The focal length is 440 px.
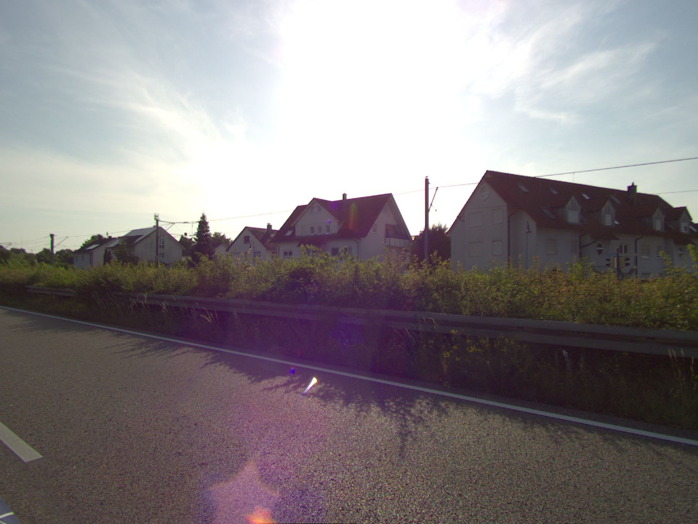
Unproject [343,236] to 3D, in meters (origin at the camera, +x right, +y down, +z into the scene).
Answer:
(-0.71, -2.94, 51.23)

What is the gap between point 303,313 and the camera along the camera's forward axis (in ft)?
26.1

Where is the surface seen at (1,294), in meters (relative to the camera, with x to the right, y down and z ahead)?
(-15.91, 1.45, 18.79)

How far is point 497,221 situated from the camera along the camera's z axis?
40.4 metres

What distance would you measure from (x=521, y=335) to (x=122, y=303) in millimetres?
10670

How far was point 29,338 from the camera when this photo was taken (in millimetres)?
8895

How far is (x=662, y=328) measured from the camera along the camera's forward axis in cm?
481

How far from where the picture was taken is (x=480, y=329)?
597 centimetres

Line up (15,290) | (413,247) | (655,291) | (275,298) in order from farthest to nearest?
(413,247) > (15,290) > (275,298) > (655,291)

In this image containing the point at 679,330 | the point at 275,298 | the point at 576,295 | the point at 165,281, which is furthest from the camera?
the point at 165,281

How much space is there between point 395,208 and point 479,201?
46.5 feet

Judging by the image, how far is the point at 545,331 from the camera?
561cm

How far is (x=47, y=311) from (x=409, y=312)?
529 inches

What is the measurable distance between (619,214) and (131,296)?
160 ft

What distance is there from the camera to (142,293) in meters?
11.9

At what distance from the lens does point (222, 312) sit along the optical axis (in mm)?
9987

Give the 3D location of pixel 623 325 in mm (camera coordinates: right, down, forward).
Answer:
(2969, 675, 4990)

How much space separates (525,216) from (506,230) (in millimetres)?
1898

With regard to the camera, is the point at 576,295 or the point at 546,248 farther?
the point at 546,248

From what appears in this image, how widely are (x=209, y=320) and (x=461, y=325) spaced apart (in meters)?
5.96

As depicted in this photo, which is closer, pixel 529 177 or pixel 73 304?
pixel 73 304

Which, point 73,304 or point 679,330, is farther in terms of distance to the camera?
point 73,304

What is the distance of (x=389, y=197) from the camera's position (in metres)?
53.6
